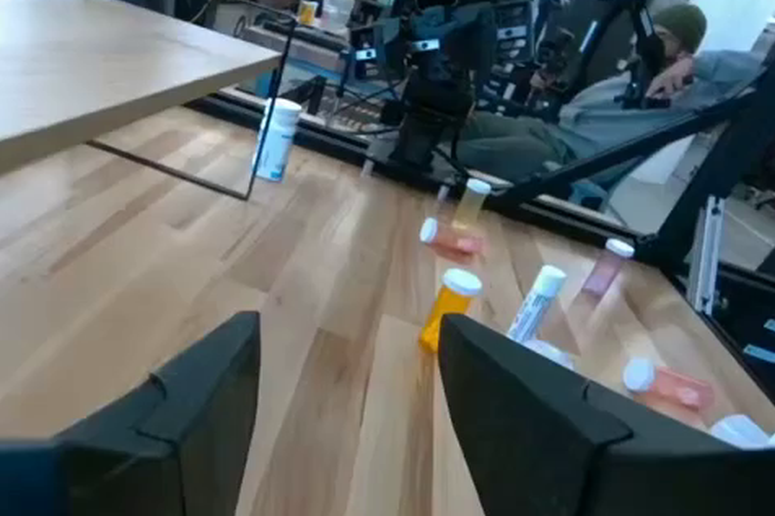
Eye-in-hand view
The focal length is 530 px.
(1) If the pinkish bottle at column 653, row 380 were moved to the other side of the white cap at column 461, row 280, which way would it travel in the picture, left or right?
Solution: left
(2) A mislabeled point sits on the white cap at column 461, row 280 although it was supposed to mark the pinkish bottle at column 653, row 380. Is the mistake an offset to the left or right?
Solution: left
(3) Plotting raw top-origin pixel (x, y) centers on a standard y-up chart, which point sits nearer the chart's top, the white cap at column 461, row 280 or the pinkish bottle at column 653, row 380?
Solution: the pinkish bottle
